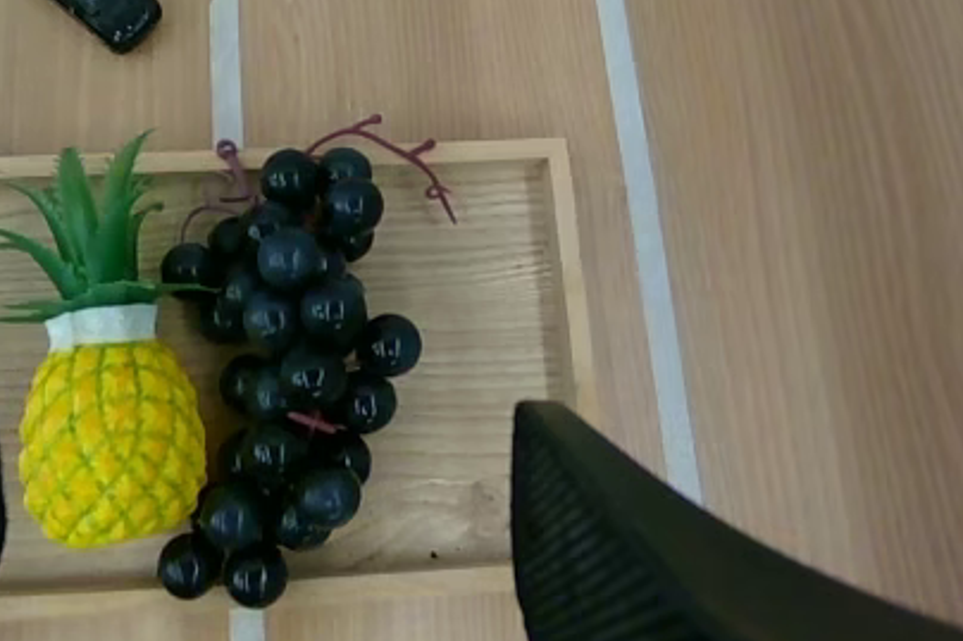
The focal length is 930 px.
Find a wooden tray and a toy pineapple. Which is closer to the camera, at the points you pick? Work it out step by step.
Wooden tray: pixel (492, 289), depth ≈ 35.3 cm
Toy pineapple: pixel (110, 432), depth ≈ 27.9 cm
Comparison: 27.9 < 35.3
Answer: toy pineapple
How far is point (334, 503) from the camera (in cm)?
27.9
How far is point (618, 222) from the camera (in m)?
0.370
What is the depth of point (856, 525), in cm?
34.5
